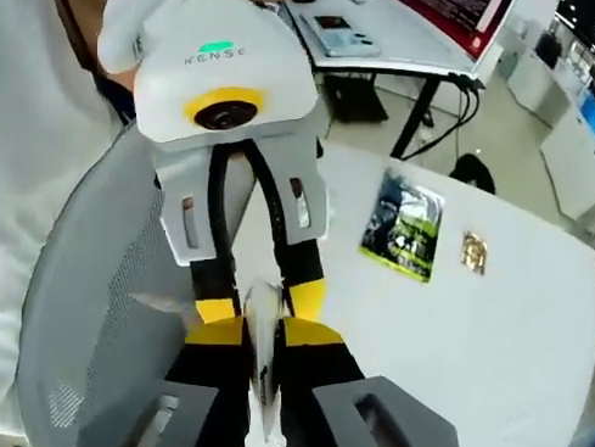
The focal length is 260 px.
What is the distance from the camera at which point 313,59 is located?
258 mm

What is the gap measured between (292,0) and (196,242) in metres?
0.505

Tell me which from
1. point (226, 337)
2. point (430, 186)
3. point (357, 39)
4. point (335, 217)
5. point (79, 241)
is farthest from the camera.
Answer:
point (430, 186)

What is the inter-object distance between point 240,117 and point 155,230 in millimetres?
246

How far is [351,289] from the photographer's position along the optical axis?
0.324 m

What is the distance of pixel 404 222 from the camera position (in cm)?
36.8

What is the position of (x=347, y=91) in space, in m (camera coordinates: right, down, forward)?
(0.345, -0.842, 1.500)

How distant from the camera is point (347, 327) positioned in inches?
11.93

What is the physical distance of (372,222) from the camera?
363 mm

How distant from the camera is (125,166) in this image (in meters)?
0.208

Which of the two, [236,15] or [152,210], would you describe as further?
[152,210]

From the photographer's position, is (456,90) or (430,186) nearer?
(430,186)

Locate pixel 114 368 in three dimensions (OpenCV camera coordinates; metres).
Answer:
(-0.198, 0.172, 0.203)

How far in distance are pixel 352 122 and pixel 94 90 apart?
1523 mm

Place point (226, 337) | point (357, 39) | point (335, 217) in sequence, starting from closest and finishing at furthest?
point (226, 337)
point (357, 39)
point (335, 217)

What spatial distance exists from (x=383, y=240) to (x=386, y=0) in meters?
0.503

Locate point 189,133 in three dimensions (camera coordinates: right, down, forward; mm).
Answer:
(-41, -34, 87)

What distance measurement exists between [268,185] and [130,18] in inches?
4.10

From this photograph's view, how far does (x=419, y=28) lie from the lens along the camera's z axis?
1.007 ft

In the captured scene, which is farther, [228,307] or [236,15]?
[228,307]

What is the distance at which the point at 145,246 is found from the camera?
0.259 metres

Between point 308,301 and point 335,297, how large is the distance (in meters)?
0.188

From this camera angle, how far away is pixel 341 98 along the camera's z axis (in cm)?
148.0
